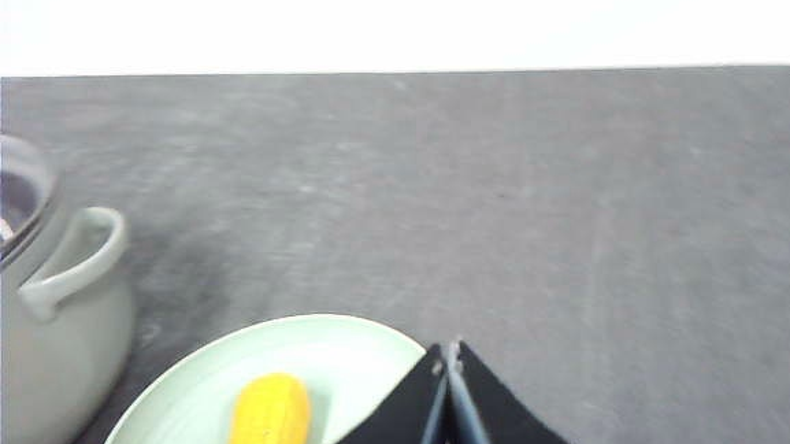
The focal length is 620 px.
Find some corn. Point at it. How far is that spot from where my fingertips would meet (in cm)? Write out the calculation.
Where the fingertips would meet: at (448, 358), depth ≈ 13.4 cm
Corn: at (269, 424), depth ≈ 33.4 cm
Forward = object depth - fingertip depth = 33.4 - 13.4 = 20.0 cm
Right of the fingertips ≈ -9.7 cm
Down from the fingertips ≈ 7.4 cm
Straight-line distance = sqrt(forward^2 + right^2 + down^2) = sqrt(20.0^2 + (-9.7)^2 + 7.4^2) = 23.4 cm
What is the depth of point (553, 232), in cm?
51.9
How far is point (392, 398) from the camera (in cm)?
10.2
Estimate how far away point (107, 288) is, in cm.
36.7
